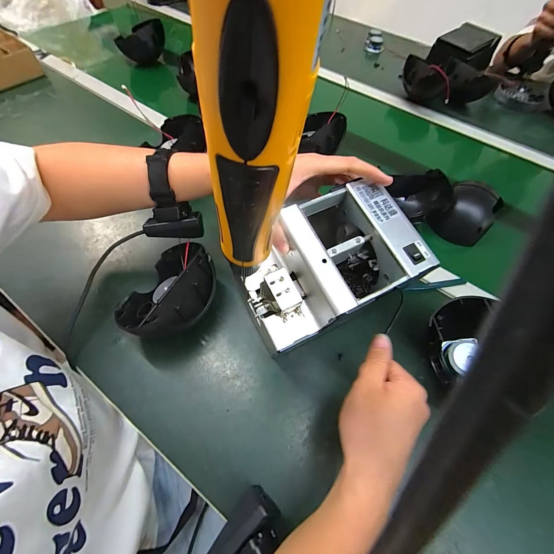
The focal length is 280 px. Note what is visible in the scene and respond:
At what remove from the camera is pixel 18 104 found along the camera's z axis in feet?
2.102

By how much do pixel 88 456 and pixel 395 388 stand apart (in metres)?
0.286

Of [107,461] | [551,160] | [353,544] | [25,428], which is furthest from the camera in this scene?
[551,160]

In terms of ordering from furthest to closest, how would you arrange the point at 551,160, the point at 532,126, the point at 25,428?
the point at 532,126, the point at 551,160, the point at 25,428

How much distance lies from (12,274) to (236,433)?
380mm

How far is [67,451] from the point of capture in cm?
23.2

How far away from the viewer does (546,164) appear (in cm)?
61.1

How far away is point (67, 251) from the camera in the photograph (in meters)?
0.422

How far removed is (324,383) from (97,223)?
1.358 ft

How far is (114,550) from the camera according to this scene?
25.5 centimetres

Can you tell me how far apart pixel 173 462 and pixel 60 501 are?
0.109 meters

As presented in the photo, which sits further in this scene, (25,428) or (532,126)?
(532,126)

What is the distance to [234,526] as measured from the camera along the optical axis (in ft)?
0.781

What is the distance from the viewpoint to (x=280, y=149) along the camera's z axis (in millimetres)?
88

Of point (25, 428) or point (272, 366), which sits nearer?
point (25, 428)

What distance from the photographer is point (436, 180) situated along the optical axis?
1.548 feet

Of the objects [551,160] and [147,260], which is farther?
[551,160]

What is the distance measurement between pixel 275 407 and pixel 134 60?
89.8 cm

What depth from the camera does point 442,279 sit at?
433 mm

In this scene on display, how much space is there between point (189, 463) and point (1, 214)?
12.09 inches

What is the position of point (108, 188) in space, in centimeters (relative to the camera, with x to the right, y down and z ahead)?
(-19.2, -10.1, 32.0)

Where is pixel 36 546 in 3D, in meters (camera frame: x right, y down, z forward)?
(-0.160, 0.179, 0.187)

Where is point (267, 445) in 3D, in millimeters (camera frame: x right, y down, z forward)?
(-10, 188, 314)
